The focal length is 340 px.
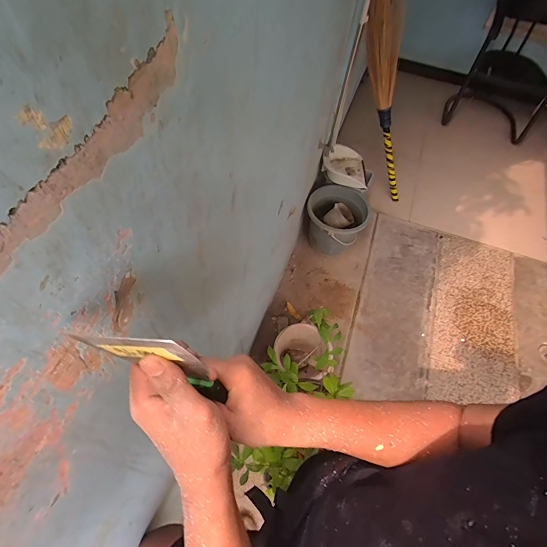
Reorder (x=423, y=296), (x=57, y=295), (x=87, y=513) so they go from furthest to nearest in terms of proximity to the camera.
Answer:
(x=423, y=296) → (x=87, y=513) → (x=57, y=295)

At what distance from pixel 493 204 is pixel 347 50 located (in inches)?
60.08

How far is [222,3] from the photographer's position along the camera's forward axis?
0.348m

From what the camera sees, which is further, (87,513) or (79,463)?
(87,513)

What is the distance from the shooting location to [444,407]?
1.301ft

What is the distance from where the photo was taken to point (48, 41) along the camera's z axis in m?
0.180

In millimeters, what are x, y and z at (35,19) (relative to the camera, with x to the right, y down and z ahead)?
(-121, -129, 170)

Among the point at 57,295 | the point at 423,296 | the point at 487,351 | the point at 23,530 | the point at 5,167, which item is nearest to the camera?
the point at 5,167

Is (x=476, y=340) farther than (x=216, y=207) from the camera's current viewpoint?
Yes

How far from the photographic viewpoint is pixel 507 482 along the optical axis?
223mm

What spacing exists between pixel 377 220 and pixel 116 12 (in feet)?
6.511

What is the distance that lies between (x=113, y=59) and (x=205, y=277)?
364 millimetres

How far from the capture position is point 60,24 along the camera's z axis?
18.3 cm

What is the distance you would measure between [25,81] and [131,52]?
9.2 cm

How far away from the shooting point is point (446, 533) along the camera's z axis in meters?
0.228

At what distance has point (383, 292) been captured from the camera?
178.4 cm

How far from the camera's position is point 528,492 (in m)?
0.207

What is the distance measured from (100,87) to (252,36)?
300 mm

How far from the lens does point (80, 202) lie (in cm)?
23.9

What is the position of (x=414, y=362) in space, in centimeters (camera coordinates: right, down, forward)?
(66.3, 41.7, 157.9)

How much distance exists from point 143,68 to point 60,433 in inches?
12.79

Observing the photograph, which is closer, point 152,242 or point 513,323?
point 152,242

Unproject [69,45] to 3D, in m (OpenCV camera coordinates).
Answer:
(-0.117, -0.131, 0.192)
